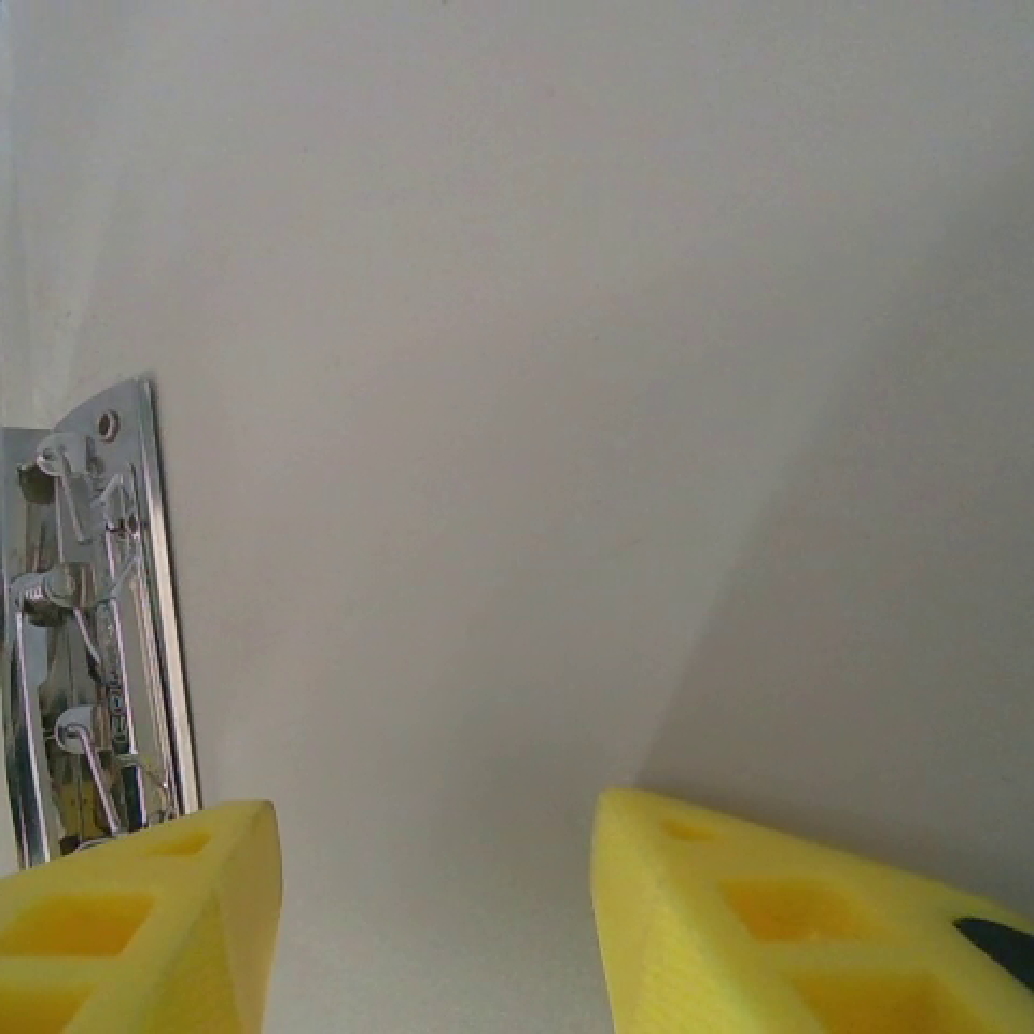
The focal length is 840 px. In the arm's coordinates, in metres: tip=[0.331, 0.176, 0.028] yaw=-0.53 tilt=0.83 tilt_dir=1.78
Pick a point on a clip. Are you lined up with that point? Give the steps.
Clip: at (95, 625)
Spot straight below the gripper: (492, 818)
Offset right in the picture ≈ -0.079 m
Offset up in the picture ≈ 0.024 m
Picture right, in the arm's axes = (cos(yaw), sin(yaw)) = (cos(-0.53), sin(-0.53)) = (0.863, -0.506)
Picture up, in the arm's axes = (-sin(yaw), cos(yaw)) = (0.506, 0.863)
Move = offset right × picture right + offset up × picture up = -0.079 × (0.863, -0.506) + 0.024 × (0.506, 0.863) = (-0.056, 0.061) m
Target = tip + move = (0.331, 0.176) + (-0.056, 0.061) = (0.275, 0.237) m
Distance to move = √((-0.056)² + 0.061²) = 0.083 m
Lined up (within 0.02 m)? 0.083 ≥ 0.02, so no
